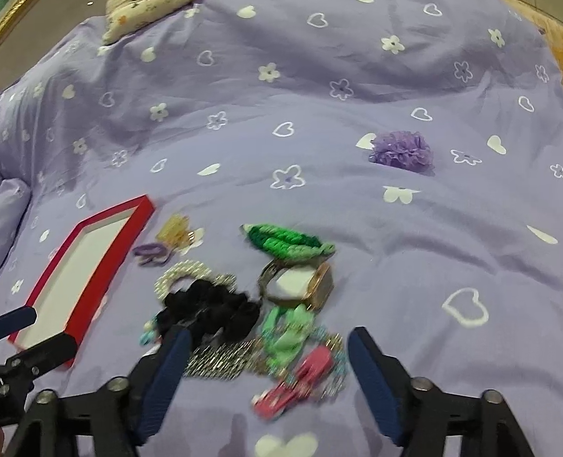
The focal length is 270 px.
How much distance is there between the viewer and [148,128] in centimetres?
51.8

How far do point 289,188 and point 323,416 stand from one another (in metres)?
0.251

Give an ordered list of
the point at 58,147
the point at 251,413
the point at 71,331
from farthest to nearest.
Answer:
the point at 58,147, the point at 71,331, the point at 251,413

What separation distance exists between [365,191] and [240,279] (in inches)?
6.19

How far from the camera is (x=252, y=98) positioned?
490 millimetres

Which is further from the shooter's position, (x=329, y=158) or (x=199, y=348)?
(x=329, y=158)

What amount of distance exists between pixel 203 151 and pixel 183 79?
202mm

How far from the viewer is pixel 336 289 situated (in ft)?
0.684

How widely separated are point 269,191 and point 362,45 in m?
0.340

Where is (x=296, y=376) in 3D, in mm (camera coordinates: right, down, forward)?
(10, 90, 151)

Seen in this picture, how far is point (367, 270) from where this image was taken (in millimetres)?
213

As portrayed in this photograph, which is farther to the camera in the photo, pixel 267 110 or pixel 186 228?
pixel 267 110

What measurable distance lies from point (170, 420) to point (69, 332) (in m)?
0.168

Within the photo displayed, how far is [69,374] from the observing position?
19.1cm

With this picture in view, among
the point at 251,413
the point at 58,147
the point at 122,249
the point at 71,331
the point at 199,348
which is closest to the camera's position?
the point at 251,413

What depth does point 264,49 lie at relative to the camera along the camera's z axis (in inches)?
17.83

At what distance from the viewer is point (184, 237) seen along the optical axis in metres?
0.309

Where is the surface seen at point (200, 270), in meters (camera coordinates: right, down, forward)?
(-0.080, 0.041, 0.257)

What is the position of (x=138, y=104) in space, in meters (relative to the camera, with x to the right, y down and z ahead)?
(-0.308, -0.283, 0.500)

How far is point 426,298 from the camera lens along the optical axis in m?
0.174

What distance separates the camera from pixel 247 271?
0.815 feet

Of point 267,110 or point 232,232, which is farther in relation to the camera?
point 267,110

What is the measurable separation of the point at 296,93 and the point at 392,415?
518 millimetres
